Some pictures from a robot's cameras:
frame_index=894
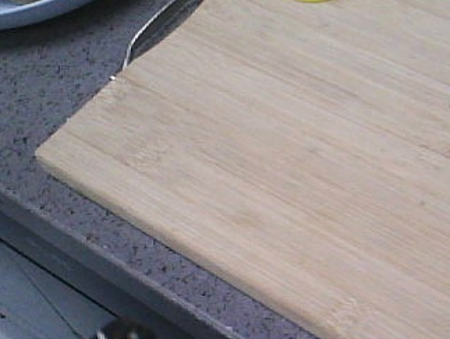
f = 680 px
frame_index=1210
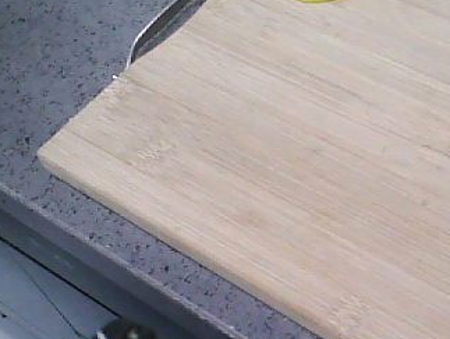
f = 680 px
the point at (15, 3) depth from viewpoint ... 46.8 cm
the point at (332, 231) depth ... 32.0 cm
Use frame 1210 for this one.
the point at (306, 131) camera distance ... 35.7 cm
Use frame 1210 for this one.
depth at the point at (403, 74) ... 37.2 cm
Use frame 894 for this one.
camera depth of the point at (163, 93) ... 38.4 cm
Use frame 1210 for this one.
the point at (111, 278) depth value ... 36.5 cm
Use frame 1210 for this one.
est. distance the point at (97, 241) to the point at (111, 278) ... 2.4 cm
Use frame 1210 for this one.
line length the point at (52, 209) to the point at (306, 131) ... 13.7 cm
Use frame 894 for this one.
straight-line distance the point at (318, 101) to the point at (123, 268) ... 13.4 cm
